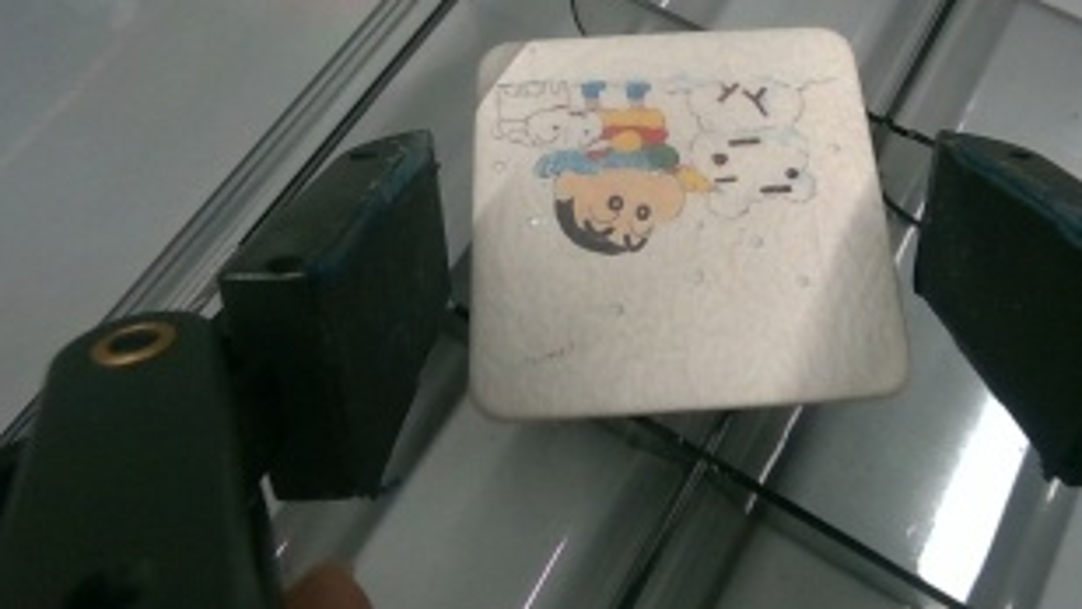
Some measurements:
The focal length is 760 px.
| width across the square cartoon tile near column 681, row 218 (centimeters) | 5 |
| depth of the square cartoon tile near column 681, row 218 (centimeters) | 10 |
